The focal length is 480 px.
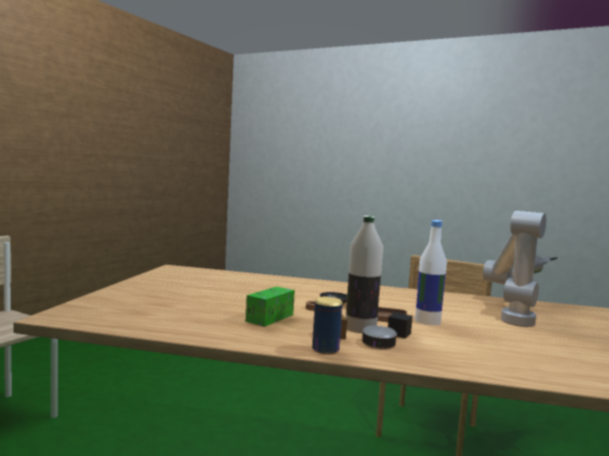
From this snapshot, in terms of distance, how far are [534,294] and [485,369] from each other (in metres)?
0.452

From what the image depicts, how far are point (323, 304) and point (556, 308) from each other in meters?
1.014

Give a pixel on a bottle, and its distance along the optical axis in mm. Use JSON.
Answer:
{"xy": [431, 279], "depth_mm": 1383}

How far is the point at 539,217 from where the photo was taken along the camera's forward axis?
1.400 m

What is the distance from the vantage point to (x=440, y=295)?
4.569 ft

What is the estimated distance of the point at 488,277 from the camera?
1.674 m

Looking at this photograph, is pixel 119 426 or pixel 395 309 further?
pixel 119 426

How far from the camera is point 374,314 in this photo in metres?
1.295

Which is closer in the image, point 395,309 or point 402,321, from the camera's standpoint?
point 402,321

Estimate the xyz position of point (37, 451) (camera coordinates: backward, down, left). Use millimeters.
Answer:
(-2080, 964, 1148)

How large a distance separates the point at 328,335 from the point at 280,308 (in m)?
0.267

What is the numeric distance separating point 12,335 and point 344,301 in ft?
5.183

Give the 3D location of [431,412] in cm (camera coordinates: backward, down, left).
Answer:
(-263.5, 100.8, -69.2)

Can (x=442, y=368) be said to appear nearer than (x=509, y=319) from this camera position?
Yes

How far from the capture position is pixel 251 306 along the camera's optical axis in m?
1.313

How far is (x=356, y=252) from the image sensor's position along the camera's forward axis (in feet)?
4.189

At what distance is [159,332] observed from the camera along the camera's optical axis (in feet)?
3.949

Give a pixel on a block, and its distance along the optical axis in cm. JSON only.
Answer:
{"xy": [401, 324], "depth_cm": 126.9}

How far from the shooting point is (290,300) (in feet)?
4.576

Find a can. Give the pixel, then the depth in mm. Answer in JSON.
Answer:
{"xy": [326, 325], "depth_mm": 1113}
